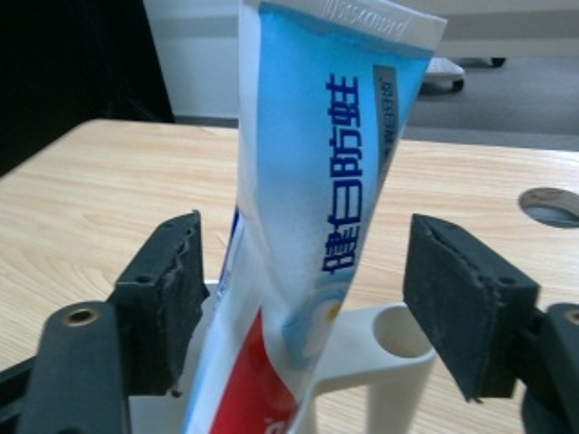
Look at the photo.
[INFO] depth of point (404,187): 343 mm
[INFO] front-most of point (476,105), point (286,373): Point (286,373)
[INFO] distance from camera to point (306,208): 81 mm
